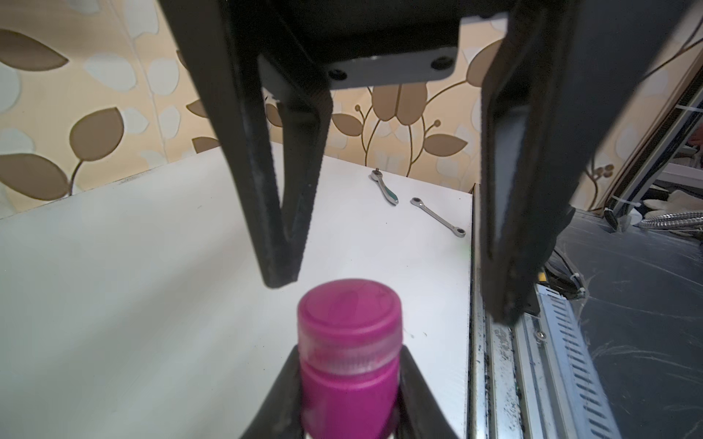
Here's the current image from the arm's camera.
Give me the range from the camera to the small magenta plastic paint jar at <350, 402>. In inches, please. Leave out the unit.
2.5
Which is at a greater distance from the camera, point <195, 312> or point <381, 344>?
point <195, 312>
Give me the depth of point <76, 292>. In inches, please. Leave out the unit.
11.6
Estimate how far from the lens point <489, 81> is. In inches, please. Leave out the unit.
3.4
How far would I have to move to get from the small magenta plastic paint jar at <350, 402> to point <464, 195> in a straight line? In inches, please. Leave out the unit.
23.8
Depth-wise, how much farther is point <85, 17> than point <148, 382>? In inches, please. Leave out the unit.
7.9
